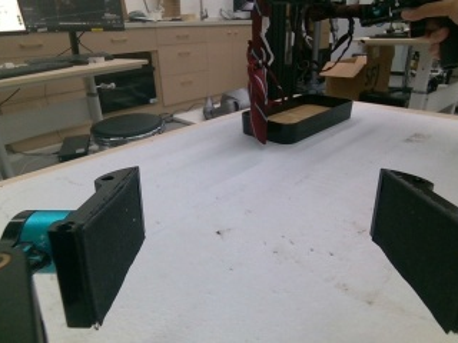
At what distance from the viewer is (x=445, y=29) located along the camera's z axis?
0.400 metres

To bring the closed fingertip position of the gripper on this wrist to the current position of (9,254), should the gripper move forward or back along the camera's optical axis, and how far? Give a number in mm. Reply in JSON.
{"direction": "back", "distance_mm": 50}

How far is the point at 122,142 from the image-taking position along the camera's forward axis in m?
1.243

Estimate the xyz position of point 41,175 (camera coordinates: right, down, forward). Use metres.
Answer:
(-0.227, 0.004, 0.372)

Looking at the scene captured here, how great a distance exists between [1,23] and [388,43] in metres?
2.012

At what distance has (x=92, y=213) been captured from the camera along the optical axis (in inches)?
2.91

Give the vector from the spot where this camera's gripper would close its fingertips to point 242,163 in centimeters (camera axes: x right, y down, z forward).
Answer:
(0.7, -1.7, 26.9)

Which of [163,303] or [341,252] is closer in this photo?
[163,303]

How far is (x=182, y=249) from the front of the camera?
0.789 ft

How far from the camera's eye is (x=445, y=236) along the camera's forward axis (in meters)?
0.071

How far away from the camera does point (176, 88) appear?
2.918m

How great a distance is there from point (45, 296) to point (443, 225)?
224mm

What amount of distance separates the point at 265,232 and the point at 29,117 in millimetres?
1820

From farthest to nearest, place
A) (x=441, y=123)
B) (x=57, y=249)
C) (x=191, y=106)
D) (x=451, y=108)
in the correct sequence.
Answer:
(x=191, y=106)
(x=451, y=108)
(x=441, y=123)
(x=57, y=249)

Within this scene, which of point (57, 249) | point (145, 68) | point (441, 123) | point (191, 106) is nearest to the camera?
point (57, 249)

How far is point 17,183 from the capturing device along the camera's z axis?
1.157 ft

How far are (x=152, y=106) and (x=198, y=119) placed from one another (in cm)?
48.6

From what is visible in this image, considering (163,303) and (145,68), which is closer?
(163,303)

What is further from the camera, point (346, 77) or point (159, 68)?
point (159, 68)

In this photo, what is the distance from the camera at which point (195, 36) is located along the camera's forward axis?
2.877 metres

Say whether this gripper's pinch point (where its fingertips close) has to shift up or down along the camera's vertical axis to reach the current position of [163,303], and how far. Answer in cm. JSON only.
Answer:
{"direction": "down", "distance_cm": 7.5}

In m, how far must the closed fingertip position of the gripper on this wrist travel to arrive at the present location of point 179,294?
0.119

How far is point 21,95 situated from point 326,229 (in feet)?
7.399

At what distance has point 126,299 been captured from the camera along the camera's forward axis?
197 mm

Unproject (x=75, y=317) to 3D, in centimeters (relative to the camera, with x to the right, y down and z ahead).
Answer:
(-3.6, 3.4, 7.2)

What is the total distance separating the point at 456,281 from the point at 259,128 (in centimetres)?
36.2

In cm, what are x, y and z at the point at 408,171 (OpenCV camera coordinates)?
(20.3, -0.1, 35.1)
